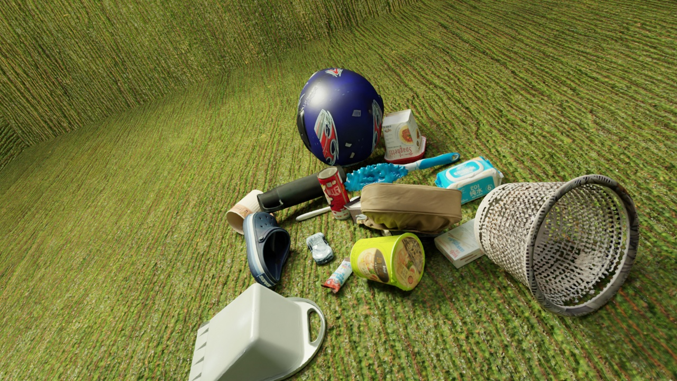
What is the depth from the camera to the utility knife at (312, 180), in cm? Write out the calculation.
Edges: (284, 183), (345, 178)
True size parallel to the image plane ≈ 18.0 cm
Size in the image = sqrt((345 - 284)^2 + (183 - 178)^2) = 61 px
Focal length ≈ 490 px
Depth = focal length * true size / size in the image = 490 * 18.0 / 61 = 144.6 cm
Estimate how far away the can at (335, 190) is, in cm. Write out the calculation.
Edges: (327, 167), (342, 220)
True size parallel to the image plane ≈ 13.8 cm
Size in the image = sqrt((342 - 327)^2 + (220 - 167)^2) = 55 px
Depth = focal length * true size / size in the image = 490 * 13.8 / 55 = 122.9 cm
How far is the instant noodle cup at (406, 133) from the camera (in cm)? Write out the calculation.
Edges: (404, 109), (404, 163)
True size parallel to the image plane ≈ 15.1 cm
Size in the image = 163 - 109 = 54 px
Depth = focal length * true size / size in the image = 490 * 15.1 / 54 = 137.0 cm
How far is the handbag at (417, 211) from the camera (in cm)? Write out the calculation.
Edges: (361, 203), (461, 212)
True size parallel to the image plane ≈ 20.5 cm
Size in the image = sqrt((461 - 361)^2 + (212 - 203)^2) = 100 px
Depth = focal length * true size / size in the image = 490 * 20.5 / 100 = 100.5 cm
